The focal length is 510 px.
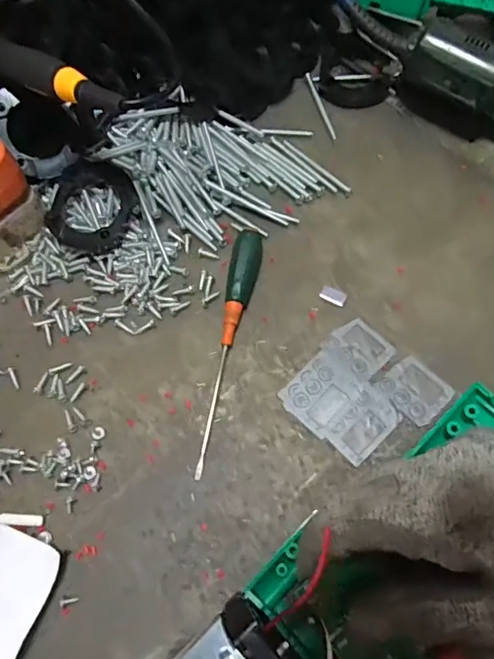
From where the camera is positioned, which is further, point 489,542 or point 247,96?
point 247,96

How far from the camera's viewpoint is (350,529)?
0.605 ft

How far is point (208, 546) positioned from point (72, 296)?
169mm

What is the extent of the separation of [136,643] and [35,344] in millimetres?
172

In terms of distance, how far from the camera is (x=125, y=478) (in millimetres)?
277

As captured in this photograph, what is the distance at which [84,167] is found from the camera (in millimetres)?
326

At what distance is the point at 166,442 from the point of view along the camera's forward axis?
28.3 cm

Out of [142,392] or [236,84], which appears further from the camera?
[236,84]

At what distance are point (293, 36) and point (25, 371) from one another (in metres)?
0.303

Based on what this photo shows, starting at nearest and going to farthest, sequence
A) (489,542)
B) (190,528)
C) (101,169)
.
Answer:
(489,542)
(190,528)
(101,169)

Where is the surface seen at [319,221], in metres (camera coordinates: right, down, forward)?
(0.047, -0.070, 0.333)

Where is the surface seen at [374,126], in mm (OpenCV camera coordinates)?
(90, -142, 361)

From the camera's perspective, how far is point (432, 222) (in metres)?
0.325

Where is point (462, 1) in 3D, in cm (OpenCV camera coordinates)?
(15.0, -23.0, 35.9)

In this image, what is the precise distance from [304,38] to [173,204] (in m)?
0.168

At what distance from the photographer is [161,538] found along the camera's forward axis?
0.863 feet

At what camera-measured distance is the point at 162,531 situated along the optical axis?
26.5 cm

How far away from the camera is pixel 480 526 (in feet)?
0.552

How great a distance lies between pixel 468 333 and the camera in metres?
0.299

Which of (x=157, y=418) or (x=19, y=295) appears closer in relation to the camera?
(x=157, y=418)

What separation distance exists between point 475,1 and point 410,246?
0.194 meters

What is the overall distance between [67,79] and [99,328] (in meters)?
0.136

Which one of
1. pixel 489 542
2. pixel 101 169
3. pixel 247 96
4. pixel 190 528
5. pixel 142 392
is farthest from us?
pixel 247 96
